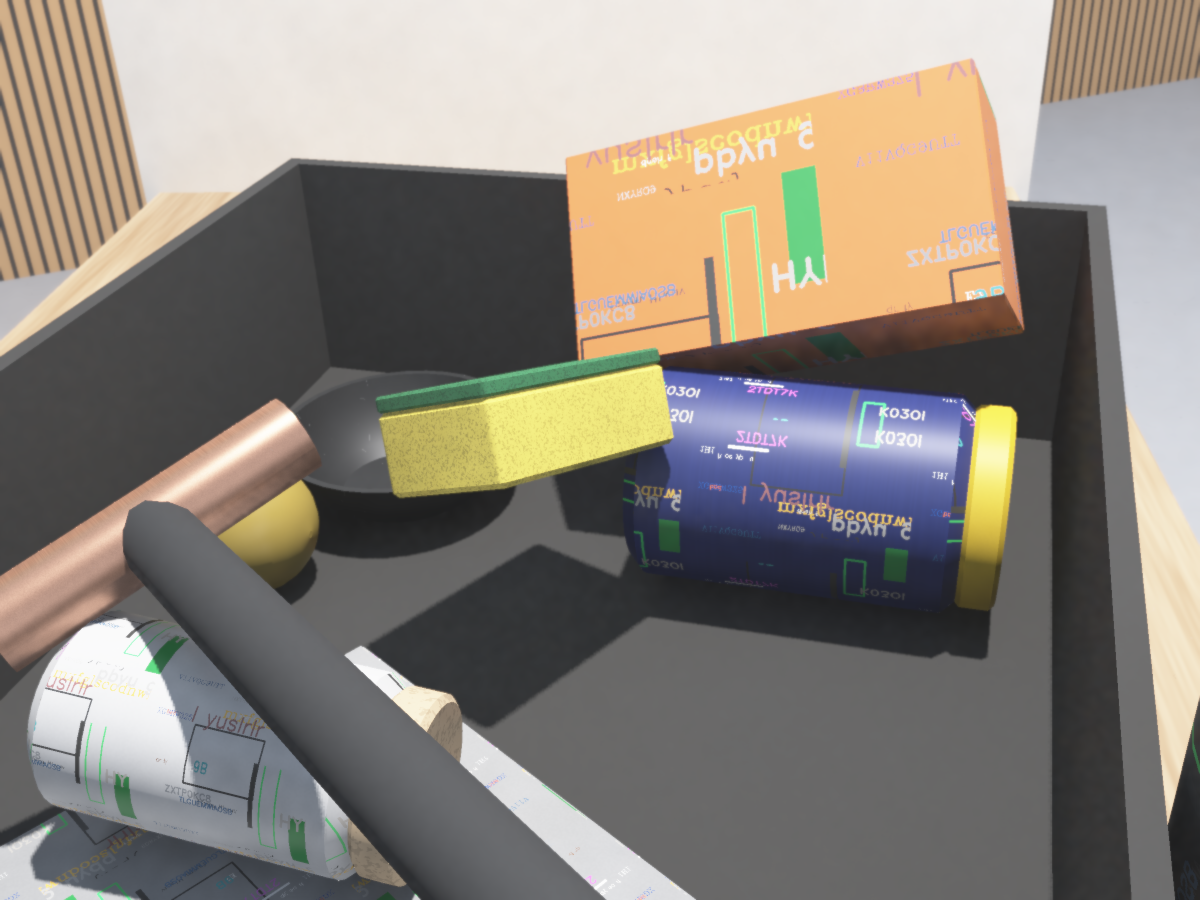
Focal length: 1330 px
the depth at the box at (x=800, y=231) (metres)? Digits only.
0.519
The sponge at (x=524, y=424) or point (x=322, y=667), farther from camera?
sponge at (x=524, y=424)
How far is it from point (x=770, y=281) over to the jar at (x=825, y=490) (metres)? Digits only.
0.087
